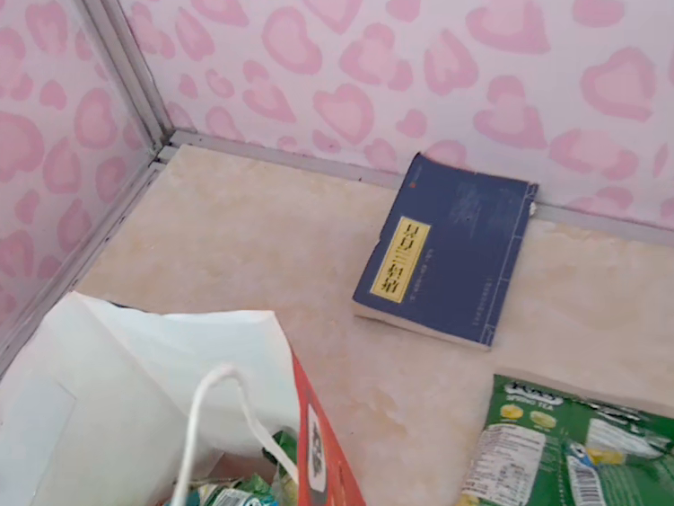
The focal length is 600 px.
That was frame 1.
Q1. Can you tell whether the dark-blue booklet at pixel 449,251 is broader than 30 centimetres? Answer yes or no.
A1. no

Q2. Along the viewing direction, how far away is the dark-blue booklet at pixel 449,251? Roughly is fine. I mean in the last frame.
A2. Roughly 58 centimetres from the viewpoint.

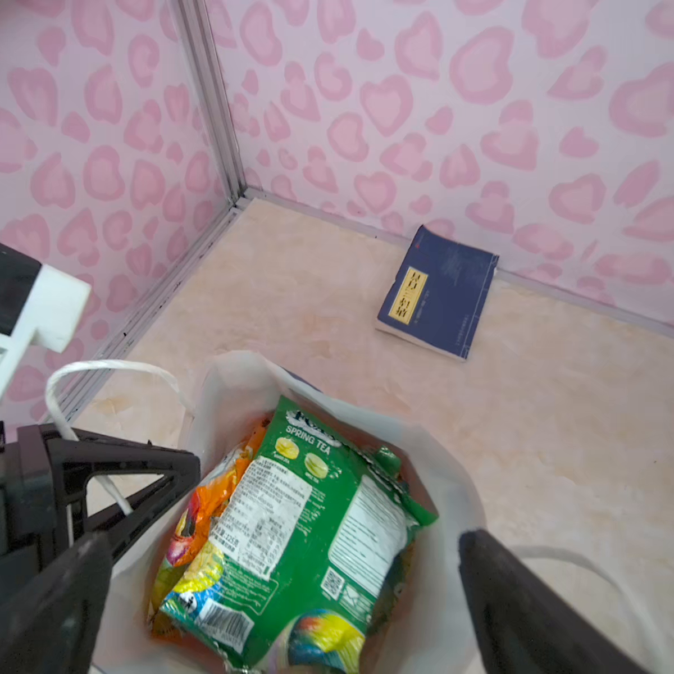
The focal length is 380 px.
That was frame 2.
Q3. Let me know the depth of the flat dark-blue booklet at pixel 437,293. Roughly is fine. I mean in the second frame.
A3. Somewhere near 55 centimetres.

